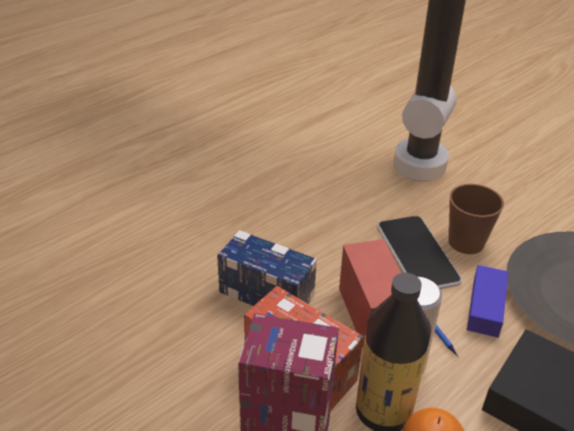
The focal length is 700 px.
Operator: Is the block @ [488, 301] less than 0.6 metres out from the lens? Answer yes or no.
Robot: No.
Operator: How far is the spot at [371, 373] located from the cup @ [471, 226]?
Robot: Somewhere around 0.344 metres.
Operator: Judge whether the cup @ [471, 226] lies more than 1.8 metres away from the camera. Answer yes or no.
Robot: No.
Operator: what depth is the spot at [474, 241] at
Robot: Its depth is about 1.041 metres.
